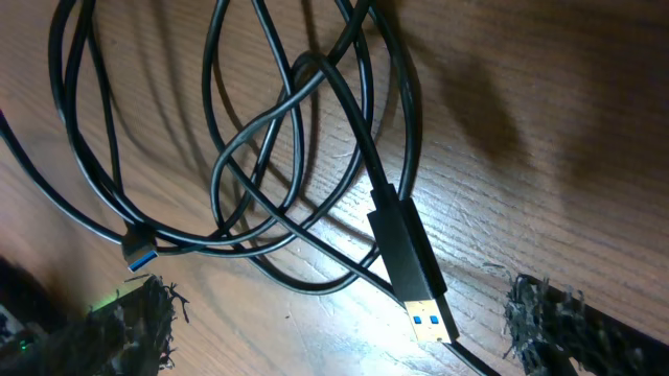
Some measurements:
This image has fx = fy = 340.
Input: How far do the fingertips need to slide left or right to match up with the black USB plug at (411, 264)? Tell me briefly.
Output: Something like 2.5 cm to the right.
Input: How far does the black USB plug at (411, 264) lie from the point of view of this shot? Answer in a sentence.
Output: The camera is 10.4 cm from the black USB plug at (411, 264).
